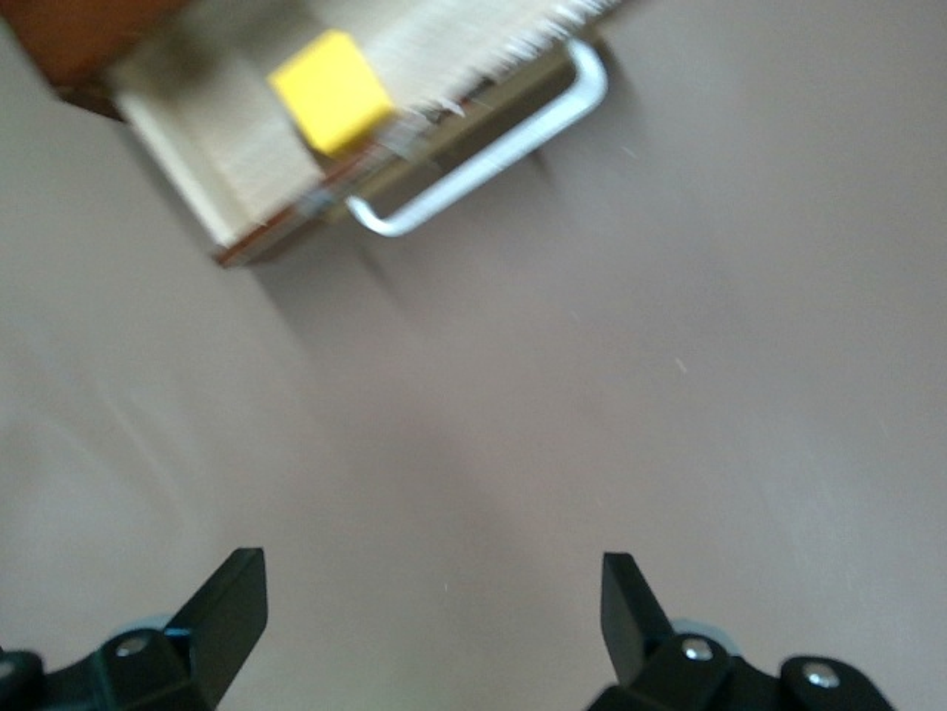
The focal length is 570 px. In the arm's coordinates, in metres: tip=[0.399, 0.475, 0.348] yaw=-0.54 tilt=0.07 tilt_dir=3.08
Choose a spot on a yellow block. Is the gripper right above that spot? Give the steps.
Yellow block: pixel (327, 85)
Going straight down, the gripper lands at: (485, 364)
Offset right in the picture ≈ -0.079 m
Offset up in the picture ≈ 0.189 m
Picture right, in the arm's axes = (cos(yaw), sin(yaw)) = (cos(-0.54), sin(-0.54)) = (0.858, -0.514)
Picture up, in the arm's axes = (-sin(yaw), cos(yaw)) = (0.514, 0.858)
Move = offset right · picture right + offset up · picture up = -0.079 · (0.858, -0.514) + 0.189 · (0.514, 0.858) = (0.029, 0.203) m
Target = tip + move = (0.399, 0.475) + (0.029, 0.203) = (0.428, 0.678) m
Length of the move = √(0.029² + 0.203²) = 0.205 m
Lined up (within 0.02 m)? 0.205 ≥ 0.02, so no
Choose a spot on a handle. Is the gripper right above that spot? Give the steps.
Handle: pixel (586, 92)
Going straight down, the gripper lands at: (485, 364)
Offset right in the picture ≈ 0.068 m
Offset up in the picture ≈ 0.186 m
Picture right, in the arm's axes = (cos(yaw), sin(yaw)) = (cos(-0.54), sin(-0.54)) = (0.858, -0.514)
Picture up, in the arm's axes = (-sin(yaw), cos(yaw)) = (0.514, 0.858)
Move = offset right · picture right + offset up · picture up = 0.068 · (0.858, -0.514) + 0.186 · (0.514, 0.858) = (0.154, 0.125) m
Target = tip + move = (0.399, 0.475) + (0.154, 0.125) = (0.553, 0.600) m
Length of the move = √(0.154² + 0.125²) = 0.198 m
Lined up (within 0.02 m)? 0.198 ≥ 0.02, so no
